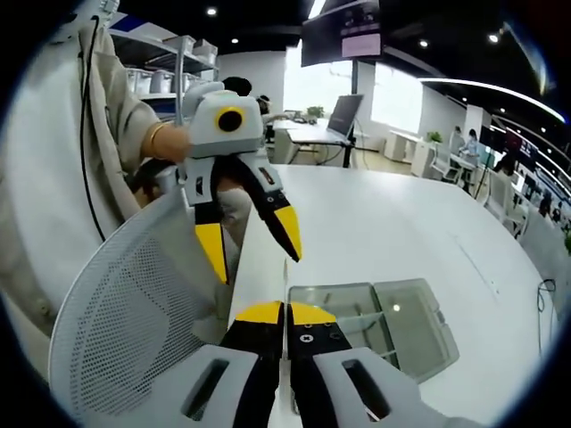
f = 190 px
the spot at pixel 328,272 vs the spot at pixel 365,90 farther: the spot at pixel 365,90
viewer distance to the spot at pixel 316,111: 111 in
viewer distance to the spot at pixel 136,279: 6 in
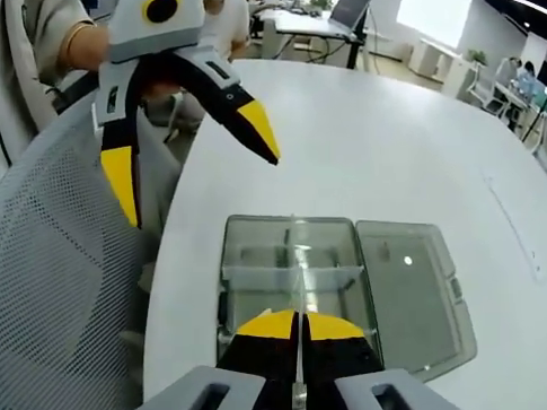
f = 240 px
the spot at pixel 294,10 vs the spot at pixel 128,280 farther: the spot at pixel 294,10
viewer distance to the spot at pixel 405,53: 138 in
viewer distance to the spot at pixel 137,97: 5 in
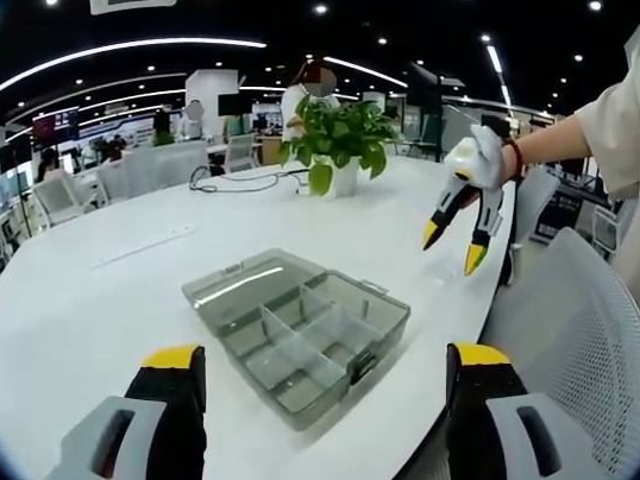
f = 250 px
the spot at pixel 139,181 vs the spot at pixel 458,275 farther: the spot at pixel 139,181
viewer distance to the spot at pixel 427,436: 6 in
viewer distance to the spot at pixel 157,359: 3 in
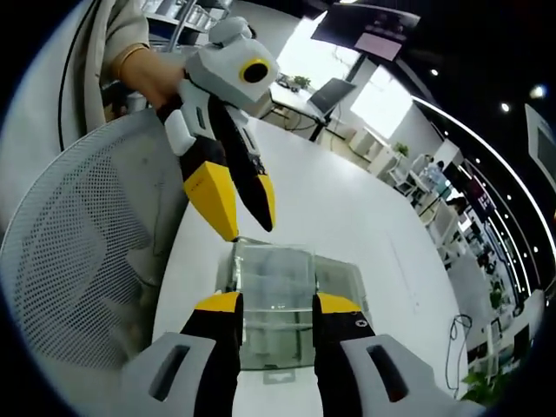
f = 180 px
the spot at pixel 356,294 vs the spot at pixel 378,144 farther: the spot at pixel 378,144
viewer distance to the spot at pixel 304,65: 132 in
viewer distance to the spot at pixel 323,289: 10 in
